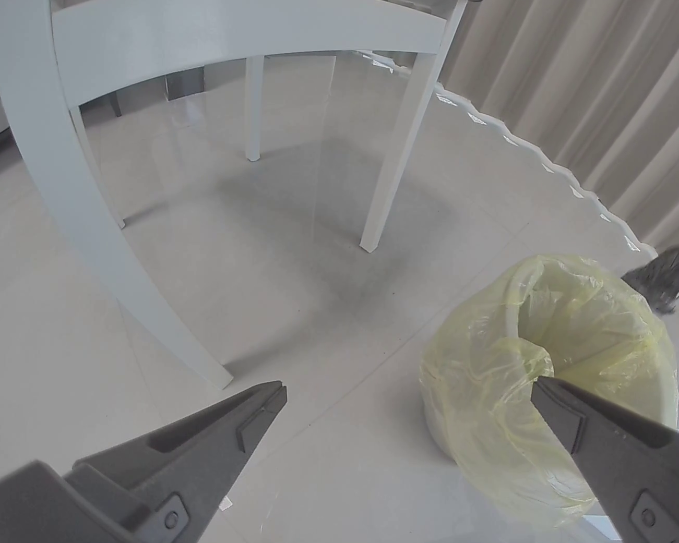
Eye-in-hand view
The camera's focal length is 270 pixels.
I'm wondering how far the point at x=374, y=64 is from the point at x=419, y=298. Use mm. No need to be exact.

1584 mm

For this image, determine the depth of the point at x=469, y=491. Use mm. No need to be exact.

288 mm

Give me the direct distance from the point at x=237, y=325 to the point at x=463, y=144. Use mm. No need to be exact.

964 mm

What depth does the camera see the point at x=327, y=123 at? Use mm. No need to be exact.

796 mm

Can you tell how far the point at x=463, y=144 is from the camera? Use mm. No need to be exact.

886 mm

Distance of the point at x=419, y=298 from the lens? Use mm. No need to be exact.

470 mm

